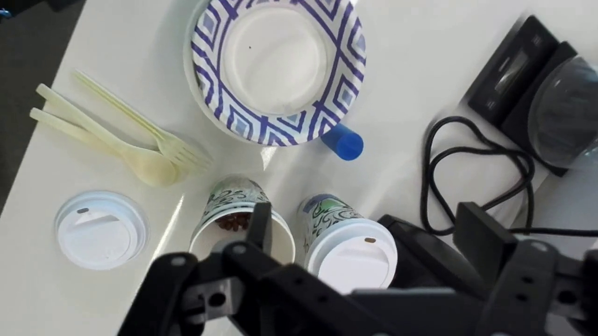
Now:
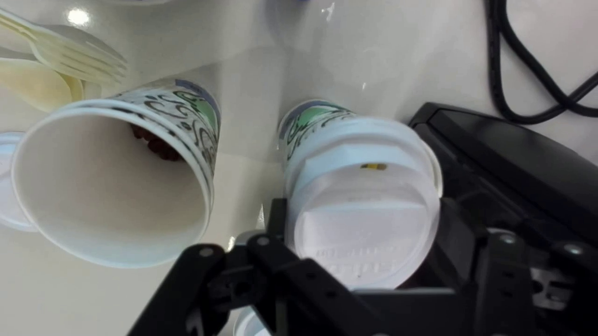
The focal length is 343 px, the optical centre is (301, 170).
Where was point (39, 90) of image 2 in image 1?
[152, 171]
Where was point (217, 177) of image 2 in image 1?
hidden
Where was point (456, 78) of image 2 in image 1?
[403, 203]
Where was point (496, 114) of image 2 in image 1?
[422, 226]
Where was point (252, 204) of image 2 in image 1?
hidden
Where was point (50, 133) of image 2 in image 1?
[219, 216]
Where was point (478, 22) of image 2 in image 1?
[418, 174]
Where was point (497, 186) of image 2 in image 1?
[430, 273]
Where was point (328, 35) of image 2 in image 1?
[339, 167]
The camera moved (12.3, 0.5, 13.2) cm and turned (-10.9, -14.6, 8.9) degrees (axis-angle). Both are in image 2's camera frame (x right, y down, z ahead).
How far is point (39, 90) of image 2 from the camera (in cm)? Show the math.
Same point in image 1: (152, 171)
Lens distortion: small
Corrected for the turn = (152, 171) rotated by (10.9, 14.6, -8.9) degrees = (243, 123)
Shift in x = 243 − 39 = 204 px
Pixels from centre = 243 − 301 = -58 px
Depth = (focal length × move right − pixels from centre × move ahead) ÷ shift = (343 × 12.3 − (-58) × 13.2) ÷ 204 = (4218.9 − (-765.6)) ÷ 204 = 4984.5 ÷ 204 = 24.4 cm
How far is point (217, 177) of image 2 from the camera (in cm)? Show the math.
Same point in image 1: hidden, so can't triangulate
Estimated depth ≈ 30.7 cm
